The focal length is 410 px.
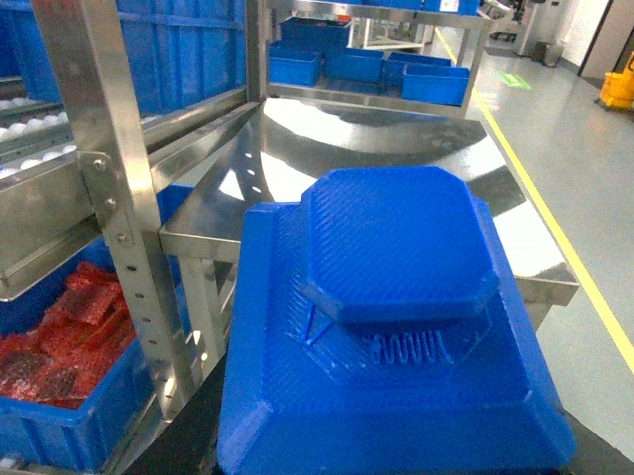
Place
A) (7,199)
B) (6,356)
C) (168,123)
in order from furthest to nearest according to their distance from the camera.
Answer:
(6,356), (168,123), (7,199)

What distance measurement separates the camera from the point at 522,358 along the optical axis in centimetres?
6.0

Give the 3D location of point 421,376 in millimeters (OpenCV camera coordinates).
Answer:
(16, 21, 60)

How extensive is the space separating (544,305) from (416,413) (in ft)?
1.780

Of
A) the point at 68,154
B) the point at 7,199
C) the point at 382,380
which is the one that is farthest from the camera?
the point at 68,154

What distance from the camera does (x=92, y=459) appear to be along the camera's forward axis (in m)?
0.663

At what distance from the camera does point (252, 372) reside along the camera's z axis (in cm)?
6.0

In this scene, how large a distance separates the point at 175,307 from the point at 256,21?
679 mm

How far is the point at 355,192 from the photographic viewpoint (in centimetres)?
7.1

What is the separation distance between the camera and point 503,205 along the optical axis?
25.87 inches

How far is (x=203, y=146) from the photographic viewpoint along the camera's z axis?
702 millimetres

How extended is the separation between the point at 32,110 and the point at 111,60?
59.0 centimetres

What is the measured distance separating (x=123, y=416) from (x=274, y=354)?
31.43 inches

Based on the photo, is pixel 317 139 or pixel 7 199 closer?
pixel 7 199

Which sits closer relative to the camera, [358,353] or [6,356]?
[358,353]

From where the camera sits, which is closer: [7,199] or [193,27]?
[7,199]

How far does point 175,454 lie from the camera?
6.1 cm

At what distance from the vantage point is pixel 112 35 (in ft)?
1.274

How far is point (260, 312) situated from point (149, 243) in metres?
0.496

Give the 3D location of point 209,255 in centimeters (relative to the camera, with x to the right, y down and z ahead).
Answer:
(-14.3, 2.5, 54.6)

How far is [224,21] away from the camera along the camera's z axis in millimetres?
916

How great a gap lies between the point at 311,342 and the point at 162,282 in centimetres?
55.2

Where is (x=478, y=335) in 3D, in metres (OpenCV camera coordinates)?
(0.025, 0.015, 0.062)
